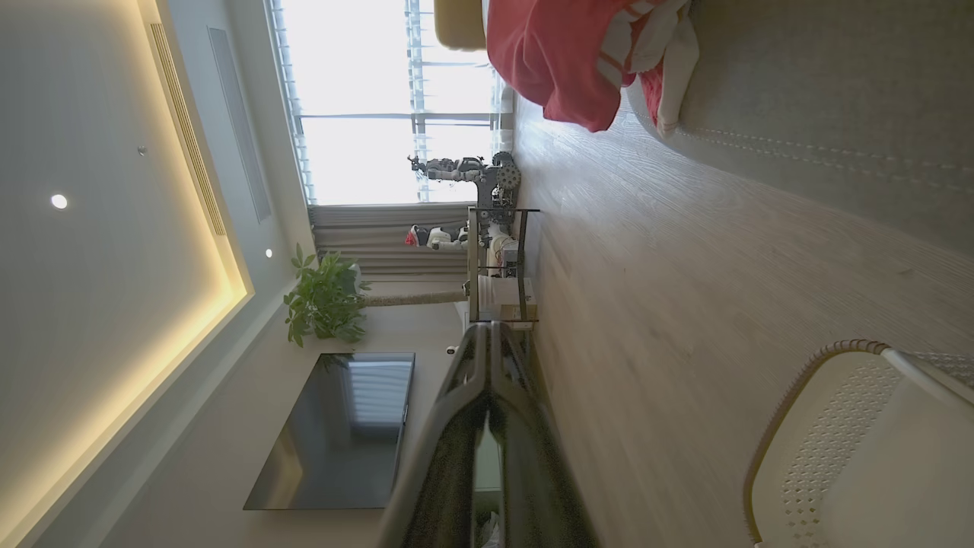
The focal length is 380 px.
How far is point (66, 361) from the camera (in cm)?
206.4
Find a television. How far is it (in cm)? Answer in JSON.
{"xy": [334, 430], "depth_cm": 250.3}
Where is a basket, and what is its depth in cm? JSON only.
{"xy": [861, 449], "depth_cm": 38.4}
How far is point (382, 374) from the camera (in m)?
2.879
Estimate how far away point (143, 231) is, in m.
2.615
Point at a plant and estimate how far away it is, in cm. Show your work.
Location: (323, 296)
Edge pixels: (321, 338), (331, 251)
Span in pixels = sqrt((331 - 321)^2 + (338 - 251)^2) = 88 px
Actual span ≈ 85.3 cm
Distance from the camera = focal length * actual span / span in pixels = 380 * 85.3 / 88 = 368.3 cm
